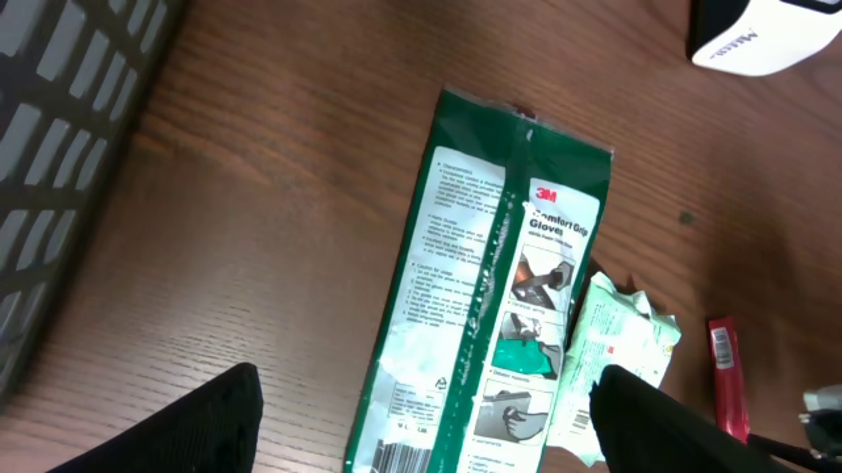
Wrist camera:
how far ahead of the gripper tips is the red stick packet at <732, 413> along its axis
Ignoring sideways offset, the red stick packet at <732, 413> is ahead of the fingertips along the gripper's pointing direction by 181 mm.
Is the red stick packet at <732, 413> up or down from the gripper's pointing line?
For pointing at the red stick packet at <732, 413>, the required vertical shift in gripper coordinates is down.
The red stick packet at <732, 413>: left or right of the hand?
To line up with the red stick packet at <732, 413>, the gripper must shift right.
